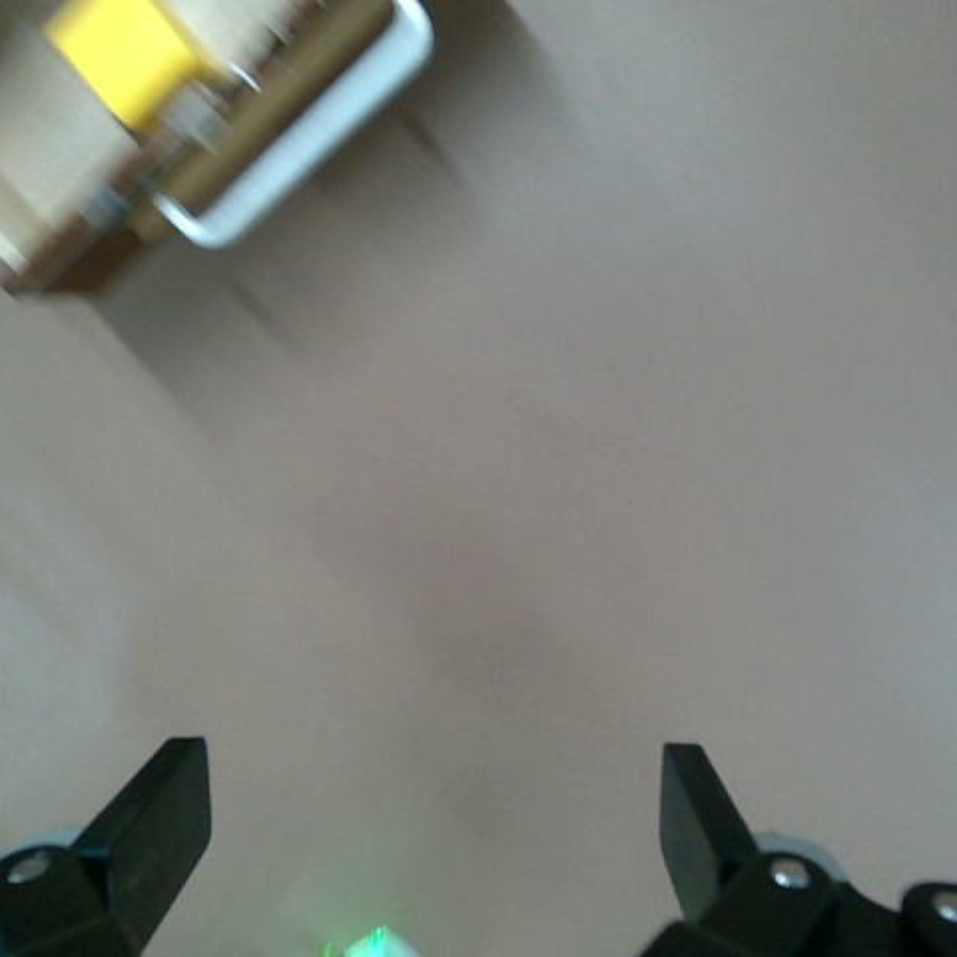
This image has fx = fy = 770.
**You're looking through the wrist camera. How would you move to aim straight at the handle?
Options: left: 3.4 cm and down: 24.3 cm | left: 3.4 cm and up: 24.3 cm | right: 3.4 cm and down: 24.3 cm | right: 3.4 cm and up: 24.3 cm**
left: 3.4 cm and up: 24.3 cm

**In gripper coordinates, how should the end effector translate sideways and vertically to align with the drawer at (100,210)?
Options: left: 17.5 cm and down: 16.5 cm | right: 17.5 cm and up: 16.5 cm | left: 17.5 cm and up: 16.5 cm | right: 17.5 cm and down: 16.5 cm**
left: 17.5 cm and up: 16.5 cm

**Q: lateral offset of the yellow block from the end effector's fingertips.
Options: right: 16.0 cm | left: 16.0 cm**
left: 16.0 cm

